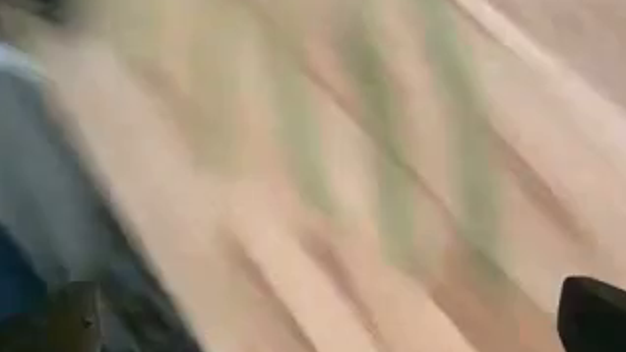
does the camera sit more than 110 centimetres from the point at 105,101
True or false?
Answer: False
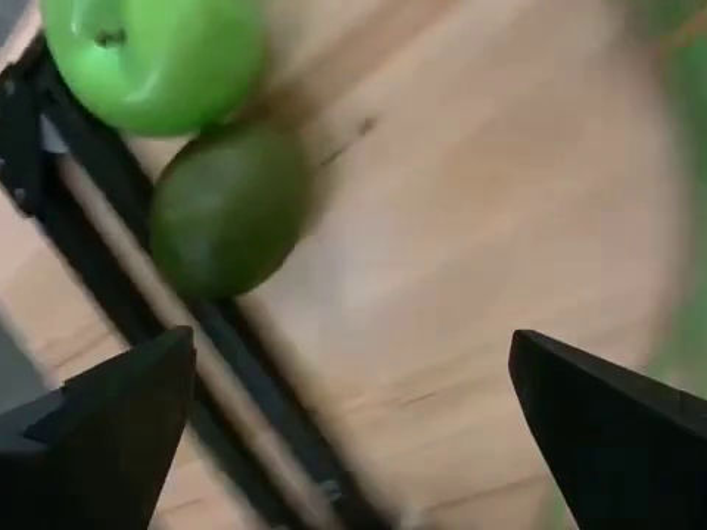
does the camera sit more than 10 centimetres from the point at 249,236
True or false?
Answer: True
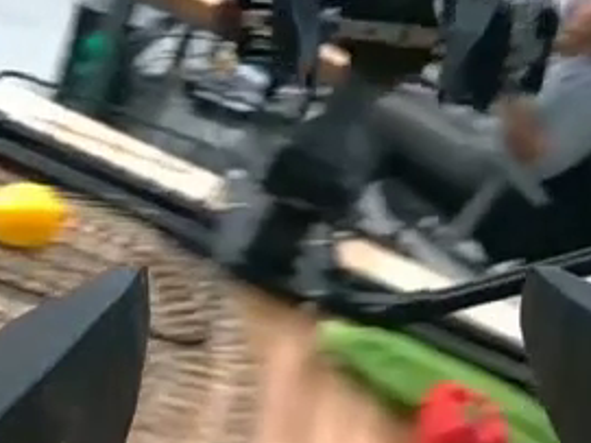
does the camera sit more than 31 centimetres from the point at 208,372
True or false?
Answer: True
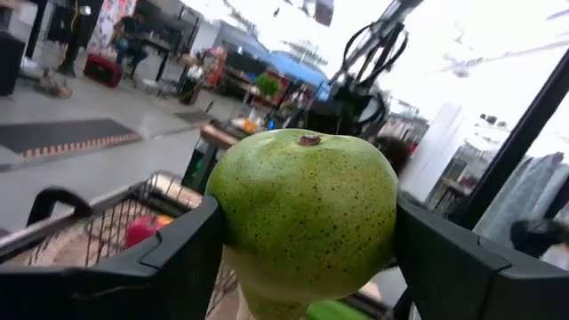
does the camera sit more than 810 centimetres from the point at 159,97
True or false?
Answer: False
